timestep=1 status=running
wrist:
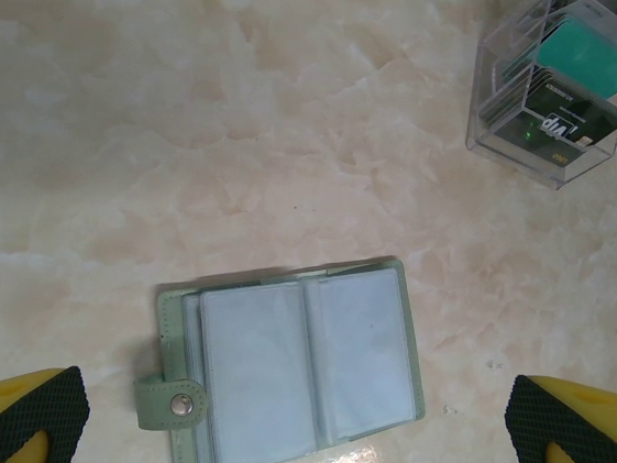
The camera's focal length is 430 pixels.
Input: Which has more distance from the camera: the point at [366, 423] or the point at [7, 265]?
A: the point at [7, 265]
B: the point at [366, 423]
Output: B
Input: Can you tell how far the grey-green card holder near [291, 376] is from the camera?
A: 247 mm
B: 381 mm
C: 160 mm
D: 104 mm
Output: A
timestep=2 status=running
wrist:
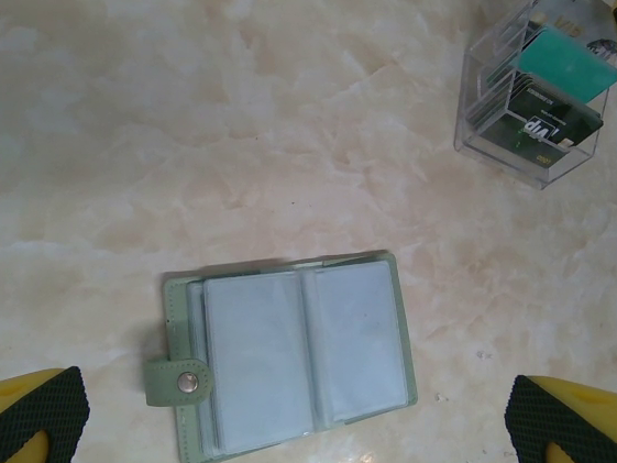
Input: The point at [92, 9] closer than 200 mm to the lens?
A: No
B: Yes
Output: A
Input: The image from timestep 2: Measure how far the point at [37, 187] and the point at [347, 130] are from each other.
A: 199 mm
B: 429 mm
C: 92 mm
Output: A
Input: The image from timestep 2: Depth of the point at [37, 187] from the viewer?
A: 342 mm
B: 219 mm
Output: B
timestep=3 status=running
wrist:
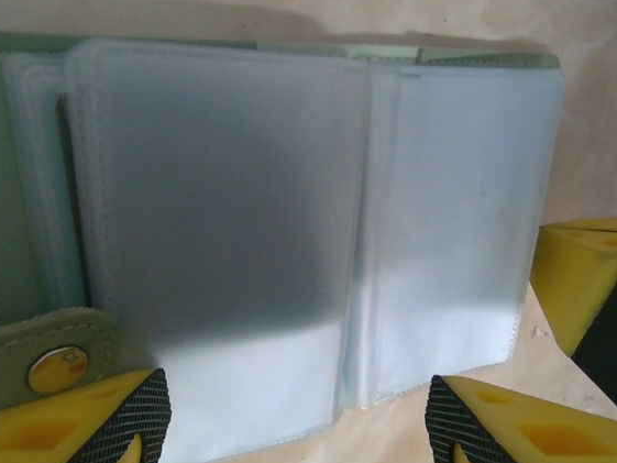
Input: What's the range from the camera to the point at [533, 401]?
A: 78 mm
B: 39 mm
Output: A
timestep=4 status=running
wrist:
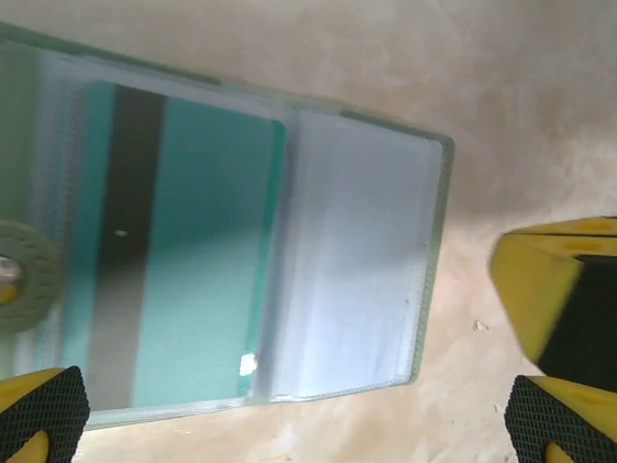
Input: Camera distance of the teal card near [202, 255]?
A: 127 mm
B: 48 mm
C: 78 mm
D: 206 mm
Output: A
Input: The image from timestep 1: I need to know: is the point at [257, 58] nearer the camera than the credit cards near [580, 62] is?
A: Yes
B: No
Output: A
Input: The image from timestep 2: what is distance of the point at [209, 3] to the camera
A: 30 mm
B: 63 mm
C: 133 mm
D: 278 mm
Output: D
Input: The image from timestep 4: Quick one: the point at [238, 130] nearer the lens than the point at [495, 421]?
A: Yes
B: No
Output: A
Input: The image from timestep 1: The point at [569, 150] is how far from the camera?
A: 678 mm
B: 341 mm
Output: B
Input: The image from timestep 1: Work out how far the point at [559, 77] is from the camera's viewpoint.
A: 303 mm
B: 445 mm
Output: A
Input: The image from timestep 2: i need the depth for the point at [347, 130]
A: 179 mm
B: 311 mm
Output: B
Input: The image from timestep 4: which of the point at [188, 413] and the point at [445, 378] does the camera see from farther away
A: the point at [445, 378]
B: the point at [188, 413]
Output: A
